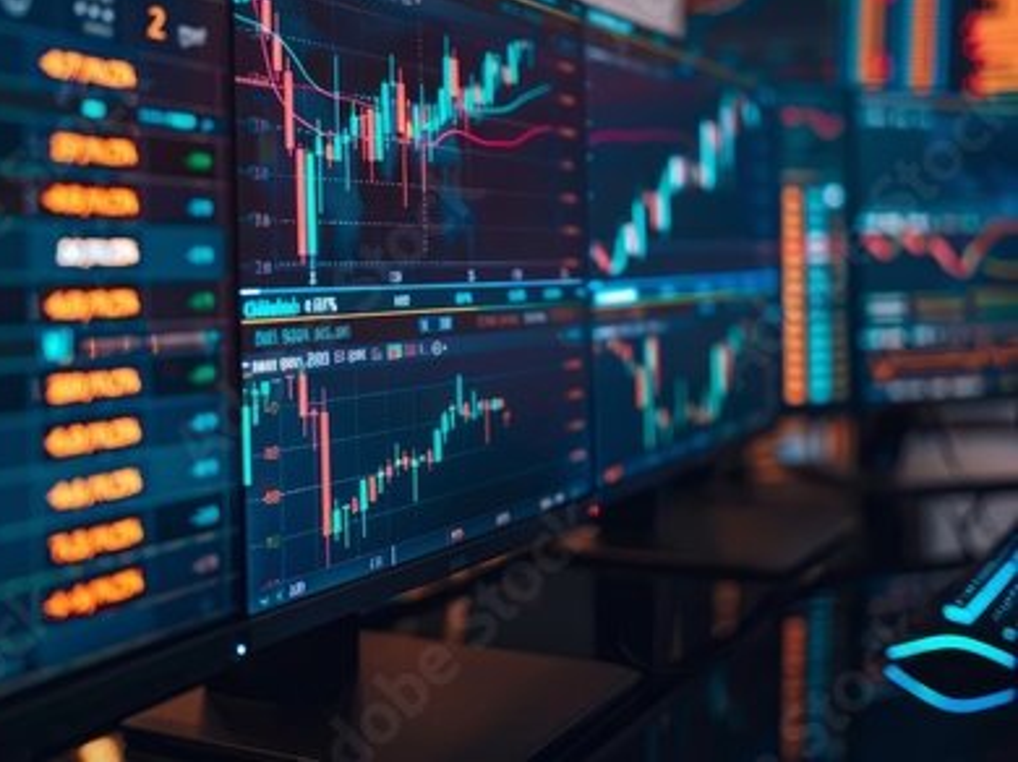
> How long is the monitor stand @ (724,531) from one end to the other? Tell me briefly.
Best guess, 0.22 m.
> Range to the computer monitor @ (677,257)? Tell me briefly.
1.69 m from the camera.
